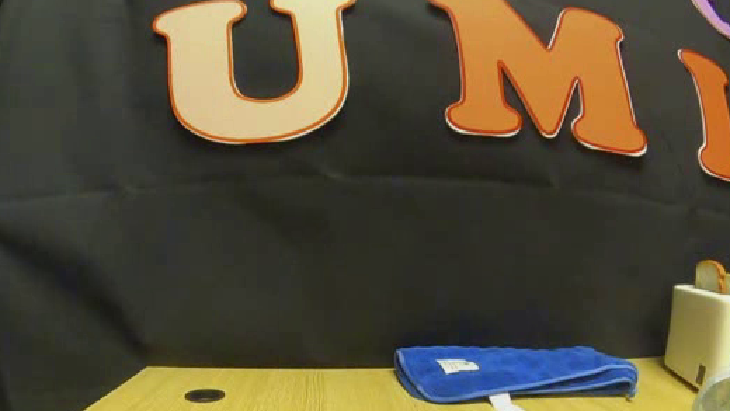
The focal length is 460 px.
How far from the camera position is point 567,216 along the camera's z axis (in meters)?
0.68

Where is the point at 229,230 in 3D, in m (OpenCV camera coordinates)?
(-0.199, 0.040, 0.645)

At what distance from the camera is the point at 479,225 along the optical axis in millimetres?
676

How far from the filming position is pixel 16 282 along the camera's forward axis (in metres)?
0.53

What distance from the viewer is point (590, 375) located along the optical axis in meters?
0.54

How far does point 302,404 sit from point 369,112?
1.575 feet

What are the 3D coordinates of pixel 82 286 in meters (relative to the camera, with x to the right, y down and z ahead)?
(-0.427, 0.124, 0.576)

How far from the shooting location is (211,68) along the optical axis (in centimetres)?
65.7

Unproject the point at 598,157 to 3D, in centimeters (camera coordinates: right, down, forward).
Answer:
(38.8, -11.6, 67.2)

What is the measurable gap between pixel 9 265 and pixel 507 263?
775 millimetres

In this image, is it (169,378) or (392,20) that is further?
(392,20)

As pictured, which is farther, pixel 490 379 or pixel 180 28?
pixel 180 28

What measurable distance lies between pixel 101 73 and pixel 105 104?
0.219 feet

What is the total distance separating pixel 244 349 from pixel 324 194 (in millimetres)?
300

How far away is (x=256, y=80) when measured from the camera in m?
0.67

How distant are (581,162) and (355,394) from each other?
0.54m

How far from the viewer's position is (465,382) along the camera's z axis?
0.57 m

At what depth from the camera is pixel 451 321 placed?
2.219 feet

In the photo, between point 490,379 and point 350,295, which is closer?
point 490,379

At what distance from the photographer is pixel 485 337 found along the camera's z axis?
2.225 feet

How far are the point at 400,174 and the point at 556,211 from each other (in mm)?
255
